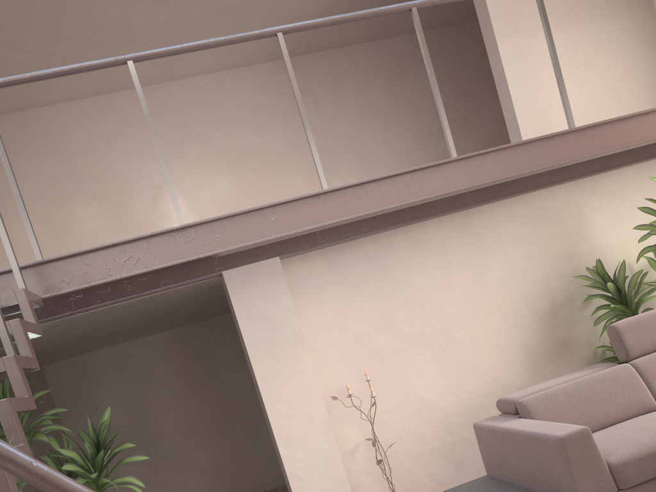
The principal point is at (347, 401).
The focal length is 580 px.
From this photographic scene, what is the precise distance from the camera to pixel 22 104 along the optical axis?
529cm

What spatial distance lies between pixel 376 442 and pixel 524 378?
1299 millimetres

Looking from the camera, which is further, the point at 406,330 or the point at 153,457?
the point at 153,457

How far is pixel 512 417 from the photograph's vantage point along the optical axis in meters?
3.62

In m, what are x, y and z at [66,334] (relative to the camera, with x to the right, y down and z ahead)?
(-2.19, -0.52, 4.51)

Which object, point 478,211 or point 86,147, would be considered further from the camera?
point 86,147

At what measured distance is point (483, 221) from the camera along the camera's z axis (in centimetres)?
446

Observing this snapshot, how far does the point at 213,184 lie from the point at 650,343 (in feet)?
14.0

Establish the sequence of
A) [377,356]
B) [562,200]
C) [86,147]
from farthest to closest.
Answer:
[86,147] > [562,200] > [377,356]

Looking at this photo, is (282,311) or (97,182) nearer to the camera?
(282,311)

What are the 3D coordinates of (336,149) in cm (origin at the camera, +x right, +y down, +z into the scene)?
(-11, -261, 603)

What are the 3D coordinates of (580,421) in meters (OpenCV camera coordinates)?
(1.38, 0.12, 3.44)

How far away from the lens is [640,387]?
3.56 meters

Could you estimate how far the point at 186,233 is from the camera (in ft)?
10.9

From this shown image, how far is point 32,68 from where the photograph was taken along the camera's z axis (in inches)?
190

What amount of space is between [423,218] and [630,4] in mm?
2648

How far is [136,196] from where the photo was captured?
5.63m

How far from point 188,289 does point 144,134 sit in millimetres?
2456

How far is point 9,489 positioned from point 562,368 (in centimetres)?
397

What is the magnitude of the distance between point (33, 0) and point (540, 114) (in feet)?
12.6

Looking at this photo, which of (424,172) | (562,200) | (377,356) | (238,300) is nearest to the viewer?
(424,172)

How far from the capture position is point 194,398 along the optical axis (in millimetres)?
6372

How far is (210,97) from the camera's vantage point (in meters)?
5.75
